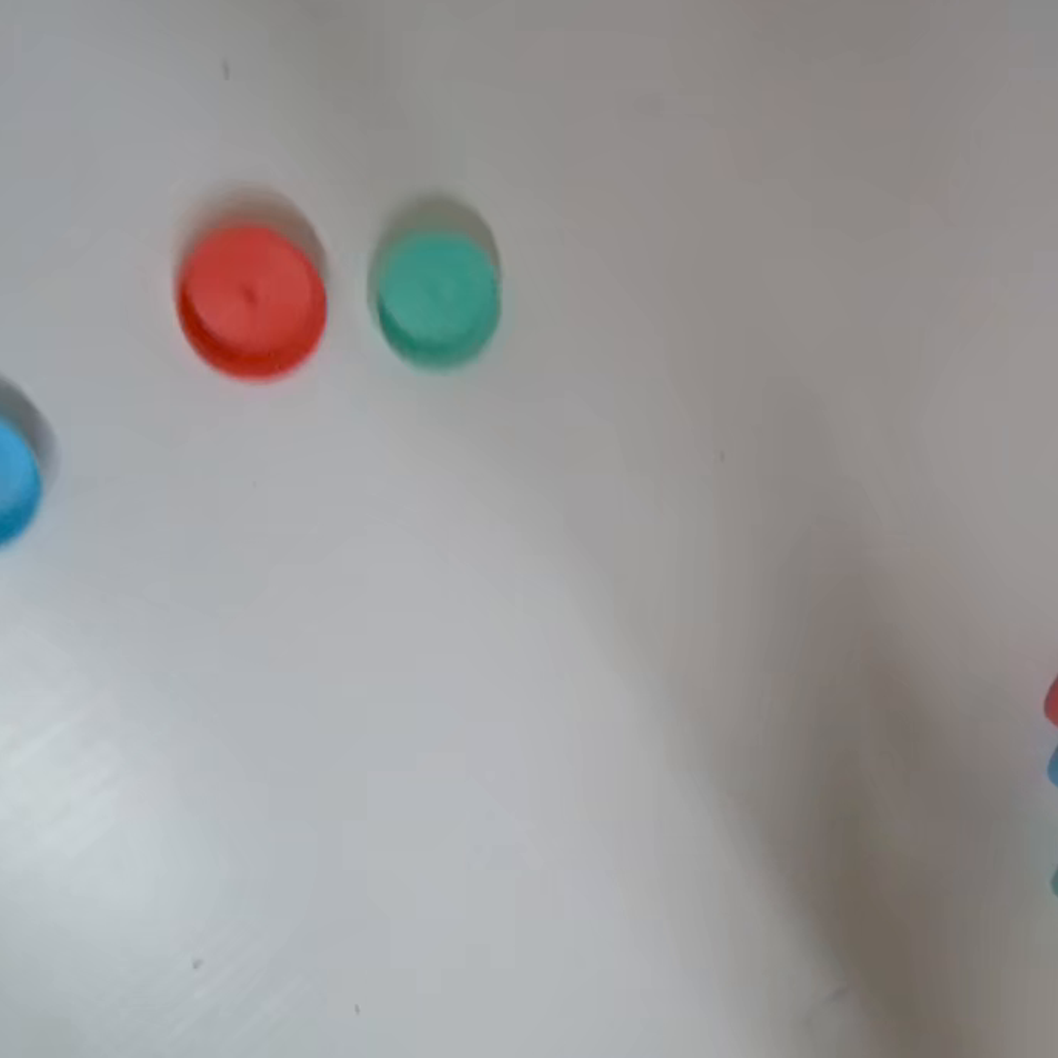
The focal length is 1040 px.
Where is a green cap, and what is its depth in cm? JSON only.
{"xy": [438, 295], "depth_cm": 21.5}
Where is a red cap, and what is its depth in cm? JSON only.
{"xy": [250, 303], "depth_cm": 19.6}
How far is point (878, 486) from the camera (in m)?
0.31
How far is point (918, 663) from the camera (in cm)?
35.9
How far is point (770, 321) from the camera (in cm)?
26.4
